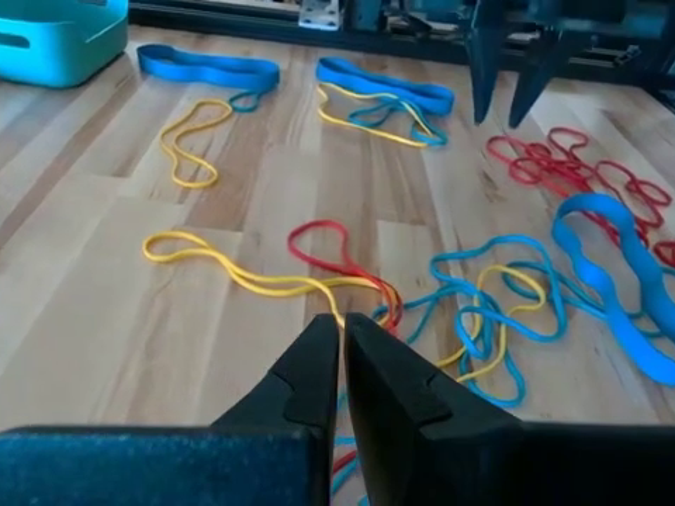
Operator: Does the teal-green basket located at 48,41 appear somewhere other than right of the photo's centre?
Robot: yes
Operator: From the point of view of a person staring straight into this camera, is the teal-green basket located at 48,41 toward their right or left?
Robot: right
